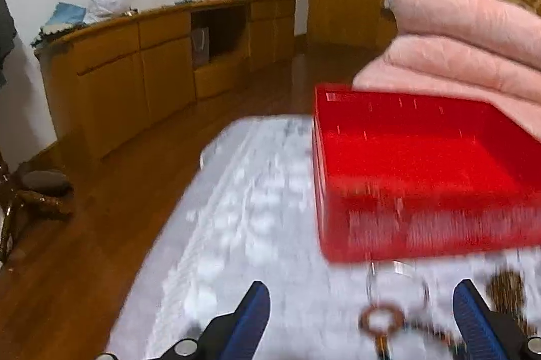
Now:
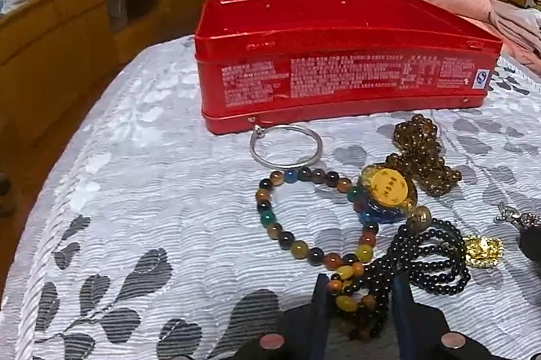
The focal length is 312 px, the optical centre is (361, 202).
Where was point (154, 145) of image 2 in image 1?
[270, 265]
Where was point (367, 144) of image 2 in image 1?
hidden
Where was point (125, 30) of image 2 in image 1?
[206, 66]
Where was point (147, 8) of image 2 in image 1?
[228, 48]
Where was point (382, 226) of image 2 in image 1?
out of view
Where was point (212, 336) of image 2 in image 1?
out of view
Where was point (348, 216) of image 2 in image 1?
out of view
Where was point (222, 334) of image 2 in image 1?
out of view
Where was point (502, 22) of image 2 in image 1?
out of view
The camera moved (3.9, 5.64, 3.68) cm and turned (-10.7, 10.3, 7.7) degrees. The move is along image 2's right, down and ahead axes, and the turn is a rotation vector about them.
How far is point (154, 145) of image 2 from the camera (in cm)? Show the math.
In image 1: (270, 265)
Lens distortion: too large to triangulate
Depth ≈ 17.8 cm
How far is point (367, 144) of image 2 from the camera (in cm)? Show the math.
In image 1: hidden, so can't triangulate
Depth ≈ 20.4 cm
